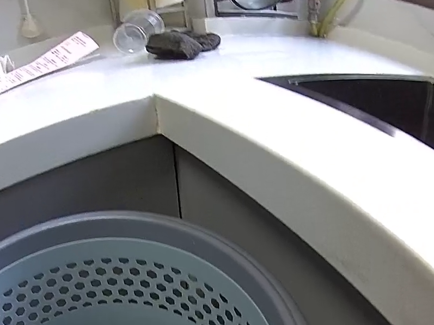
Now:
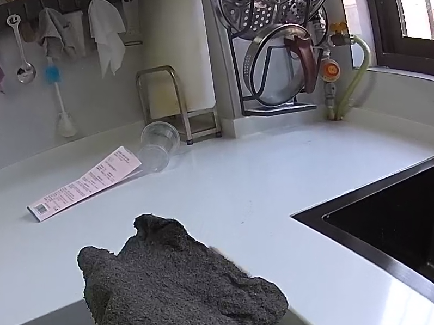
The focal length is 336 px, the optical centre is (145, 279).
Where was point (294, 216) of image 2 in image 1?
[261, 79]
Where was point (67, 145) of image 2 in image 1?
[30, 46]
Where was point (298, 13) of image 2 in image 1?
out of view
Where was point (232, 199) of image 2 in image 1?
[189, 68]
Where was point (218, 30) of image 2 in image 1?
out of view
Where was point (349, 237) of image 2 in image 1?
[320, 98]
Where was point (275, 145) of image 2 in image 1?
[248, 42]
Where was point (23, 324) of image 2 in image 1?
out of view
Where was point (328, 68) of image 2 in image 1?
out of view
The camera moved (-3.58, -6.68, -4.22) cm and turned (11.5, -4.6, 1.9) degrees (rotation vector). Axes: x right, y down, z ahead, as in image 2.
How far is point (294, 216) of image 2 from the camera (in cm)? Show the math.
In image 1: (261, 79)
Lens distortion: too large to triangulate
Estimated depth ≈ 31.8 cm
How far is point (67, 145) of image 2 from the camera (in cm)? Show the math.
In image 1: (30, 46)
Lens distortion: too large to triangulate
Estimated depth ≈ 75.4 cm
